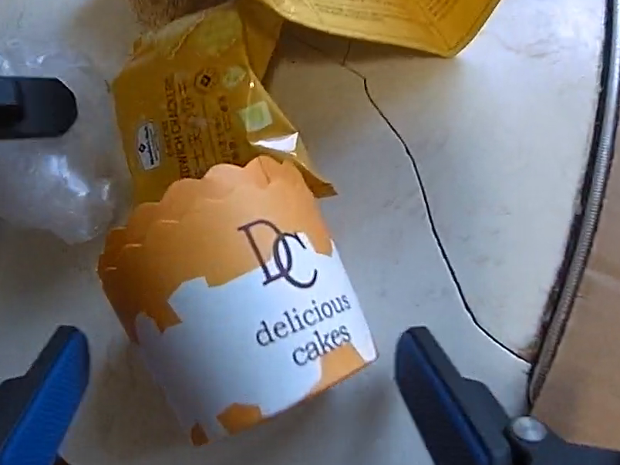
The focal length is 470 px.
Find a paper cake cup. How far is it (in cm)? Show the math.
Location: (225, 281)
Edges: (178, 181), (290, 406)
Apparent size = √((290 - 178)² + (406 - 181)²) = 251 px
True size ≈ 5.3 cm
Depth = focal length × true size / apparent size = 470 × 5.3 / 251 = 9.9 cm
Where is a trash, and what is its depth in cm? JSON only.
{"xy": [62, 187], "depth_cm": 14.2}
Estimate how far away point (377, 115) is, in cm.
15.5
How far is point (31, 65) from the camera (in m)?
0.147
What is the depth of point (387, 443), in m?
0.117
